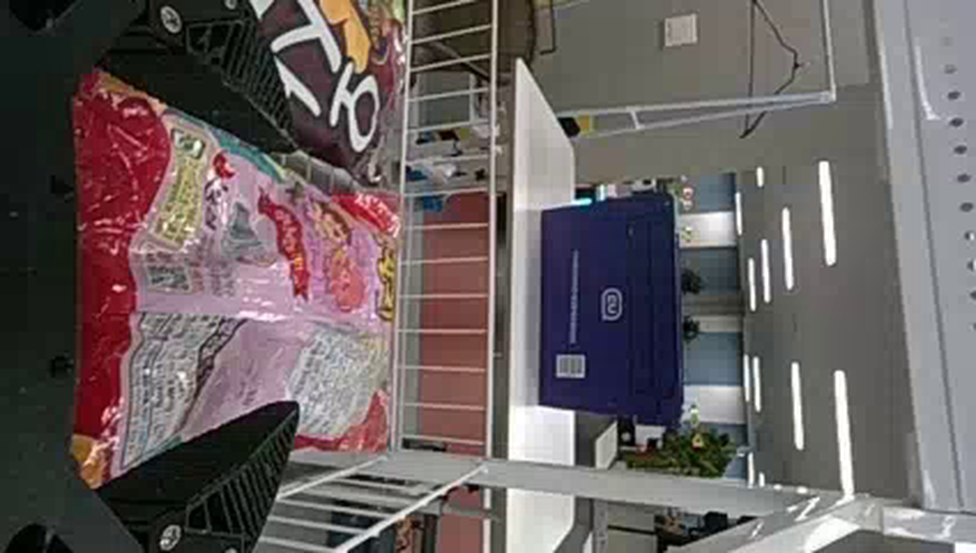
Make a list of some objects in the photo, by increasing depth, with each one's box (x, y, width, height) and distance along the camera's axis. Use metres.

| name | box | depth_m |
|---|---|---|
| white wire rack | [281, 0, 695, 553] | 0.282 |
| dark blue box | [539, 194, 145, 232] | 1.172 |

